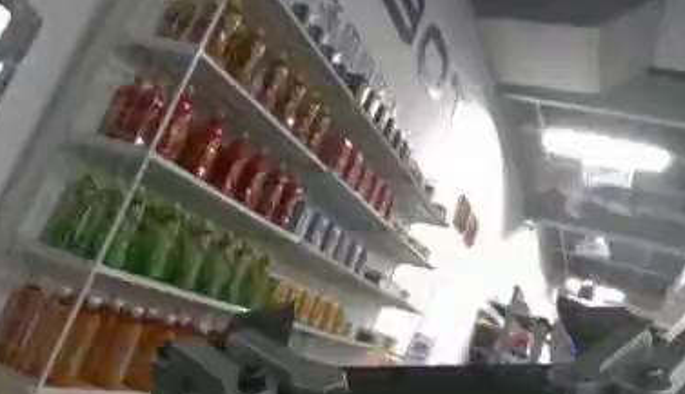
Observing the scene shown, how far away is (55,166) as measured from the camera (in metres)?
1.77

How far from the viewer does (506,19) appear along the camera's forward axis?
4.59 meters

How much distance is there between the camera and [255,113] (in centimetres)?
205.3

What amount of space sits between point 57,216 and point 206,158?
0.45 metres

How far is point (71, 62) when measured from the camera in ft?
5.87

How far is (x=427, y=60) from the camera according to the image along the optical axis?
13.441 feet

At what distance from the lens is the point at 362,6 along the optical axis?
10.295 feet

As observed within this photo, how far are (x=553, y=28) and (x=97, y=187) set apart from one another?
376.2 cm

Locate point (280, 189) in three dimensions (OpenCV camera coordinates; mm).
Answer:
(-226, -30, 2299)

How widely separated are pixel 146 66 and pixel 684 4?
406.0 centimetres

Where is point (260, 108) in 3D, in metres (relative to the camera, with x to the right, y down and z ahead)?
(-0.263, -0.293, 1.999)

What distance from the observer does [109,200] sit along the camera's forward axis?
70.08 inches

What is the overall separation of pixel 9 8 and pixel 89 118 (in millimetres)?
1179

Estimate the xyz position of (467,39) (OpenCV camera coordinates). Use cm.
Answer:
(101.1, -127.0, 471.7)

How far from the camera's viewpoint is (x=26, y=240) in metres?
1.71

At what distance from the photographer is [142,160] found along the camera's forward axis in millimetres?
1719
